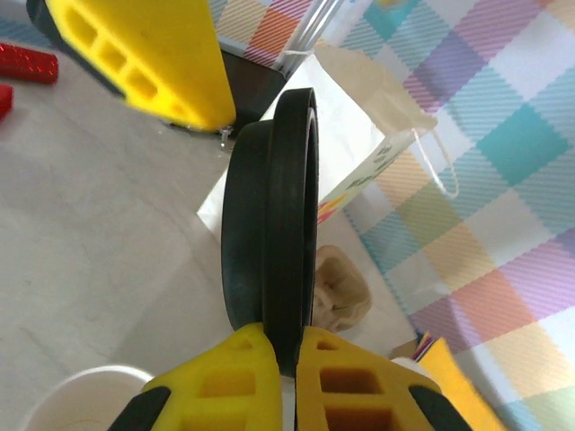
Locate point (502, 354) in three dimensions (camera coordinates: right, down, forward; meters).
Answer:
(0.337, 0.212, 0.537)

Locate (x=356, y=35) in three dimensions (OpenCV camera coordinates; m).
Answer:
(0.148, -0.368, 0.711)

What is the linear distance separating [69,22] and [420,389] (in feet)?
0.444

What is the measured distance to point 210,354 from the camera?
7.5 cm

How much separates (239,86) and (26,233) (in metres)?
0.428

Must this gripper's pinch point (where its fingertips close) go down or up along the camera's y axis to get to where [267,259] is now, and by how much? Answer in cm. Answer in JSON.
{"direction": "up", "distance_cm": 2.5}

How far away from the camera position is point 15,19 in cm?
53.6

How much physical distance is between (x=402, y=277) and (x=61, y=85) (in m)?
0.633

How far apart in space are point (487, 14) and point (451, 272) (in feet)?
1.339

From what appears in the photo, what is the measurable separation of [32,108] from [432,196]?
610 millimetres

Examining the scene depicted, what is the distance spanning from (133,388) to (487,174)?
0.550 m

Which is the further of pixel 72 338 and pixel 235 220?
pixel 72 338

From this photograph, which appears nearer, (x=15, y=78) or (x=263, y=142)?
(x=263, y=142)

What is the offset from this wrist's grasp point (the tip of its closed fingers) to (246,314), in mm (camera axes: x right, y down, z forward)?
(-12, -8, 6)

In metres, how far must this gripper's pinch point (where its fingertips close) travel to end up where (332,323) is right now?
0.353

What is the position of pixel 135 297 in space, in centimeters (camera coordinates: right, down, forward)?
(-15.9, 8.7, 37.7)

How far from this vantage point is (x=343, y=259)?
20.15 inches

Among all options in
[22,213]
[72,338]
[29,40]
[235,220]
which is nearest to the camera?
[235,220]

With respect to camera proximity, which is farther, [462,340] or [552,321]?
[462,340]

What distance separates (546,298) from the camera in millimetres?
494

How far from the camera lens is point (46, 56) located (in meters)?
0.464

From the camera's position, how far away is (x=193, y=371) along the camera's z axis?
68 mm

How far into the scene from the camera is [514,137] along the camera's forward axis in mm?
516

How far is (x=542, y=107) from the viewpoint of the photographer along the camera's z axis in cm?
49.0

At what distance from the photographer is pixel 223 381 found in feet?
0.232

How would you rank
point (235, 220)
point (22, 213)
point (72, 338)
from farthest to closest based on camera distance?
1. point (22, 213)
2. point (72, 338)
3. point (235, 220)

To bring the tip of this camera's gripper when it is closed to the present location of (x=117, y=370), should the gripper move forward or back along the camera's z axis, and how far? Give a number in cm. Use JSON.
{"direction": "forward", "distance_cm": 14.0}
